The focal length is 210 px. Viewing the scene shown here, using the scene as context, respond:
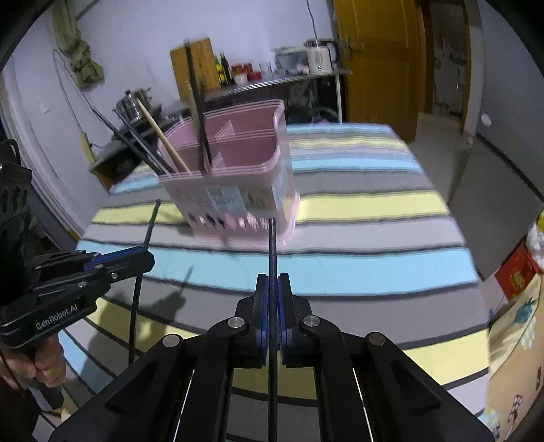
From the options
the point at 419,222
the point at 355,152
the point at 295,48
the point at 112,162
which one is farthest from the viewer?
the point at 112,162

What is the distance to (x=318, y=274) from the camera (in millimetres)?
212

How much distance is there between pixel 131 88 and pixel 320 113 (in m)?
1.53

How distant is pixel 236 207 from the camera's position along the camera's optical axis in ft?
0.73

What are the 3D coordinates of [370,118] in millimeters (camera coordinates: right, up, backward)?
(802, 883, -1371)

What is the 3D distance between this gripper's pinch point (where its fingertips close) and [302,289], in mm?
87

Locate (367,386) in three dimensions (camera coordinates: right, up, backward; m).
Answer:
(0.035, -0.057, -0.053)

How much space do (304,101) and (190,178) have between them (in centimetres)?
155.7

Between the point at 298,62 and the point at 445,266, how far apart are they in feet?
4.96

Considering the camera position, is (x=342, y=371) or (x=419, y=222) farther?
(x=419, y=222)

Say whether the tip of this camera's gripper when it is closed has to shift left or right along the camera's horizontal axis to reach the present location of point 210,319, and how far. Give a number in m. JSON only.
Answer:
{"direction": "left", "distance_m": 0.066}

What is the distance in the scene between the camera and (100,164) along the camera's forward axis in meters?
1.06

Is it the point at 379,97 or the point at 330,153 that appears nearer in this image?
the point at 330,153

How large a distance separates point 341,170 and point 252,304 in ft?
0.94

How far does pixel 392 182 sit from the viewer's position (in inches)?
10.91

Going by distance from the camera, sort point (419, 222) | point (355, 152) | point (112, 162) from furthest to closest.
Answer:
point (112, 162) → point (355, 152) → point (419, 222)

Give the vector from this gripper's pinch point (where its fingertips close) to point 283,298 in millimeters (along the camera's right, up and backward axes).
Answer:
(5, 3, 33)

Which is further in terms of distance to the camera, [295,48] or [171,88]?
[171,88]

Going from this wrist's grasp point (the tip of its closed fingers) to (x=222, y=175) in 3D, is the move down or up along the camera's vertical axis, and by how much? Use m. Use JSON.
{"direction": "up", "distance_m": 0.086}

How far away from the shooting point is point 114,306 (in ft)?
0.76

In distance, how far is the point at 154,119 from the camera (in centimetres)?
105.9

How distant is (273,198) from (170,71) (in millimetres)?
1644

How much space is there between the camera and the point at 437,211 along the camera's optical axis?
21.8 centimetres

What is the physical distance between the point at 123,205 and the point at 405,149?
64.2 cm

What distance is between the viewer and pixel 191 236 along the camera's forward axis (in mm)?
292

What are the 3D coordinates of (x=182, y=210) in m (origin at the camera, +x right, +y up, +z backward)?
(-0.116, 0.023, -0.257)

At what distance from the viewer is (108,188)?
3.877ft
